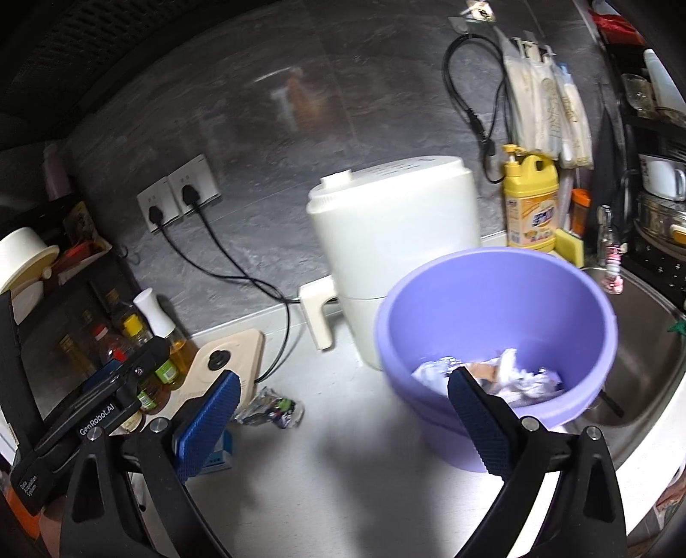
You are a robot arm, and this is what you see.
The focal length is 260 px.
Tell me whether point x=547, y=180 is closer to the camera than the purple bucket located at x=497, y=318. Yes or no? No
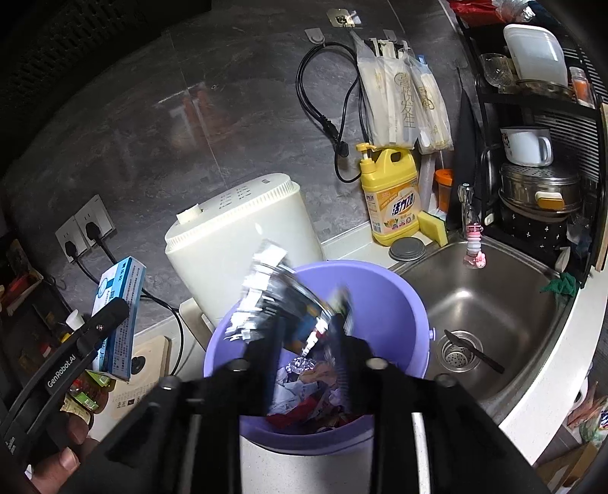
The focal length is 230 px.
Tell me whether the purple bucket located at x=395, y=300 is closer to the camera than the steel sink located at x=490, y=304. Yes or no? Yes
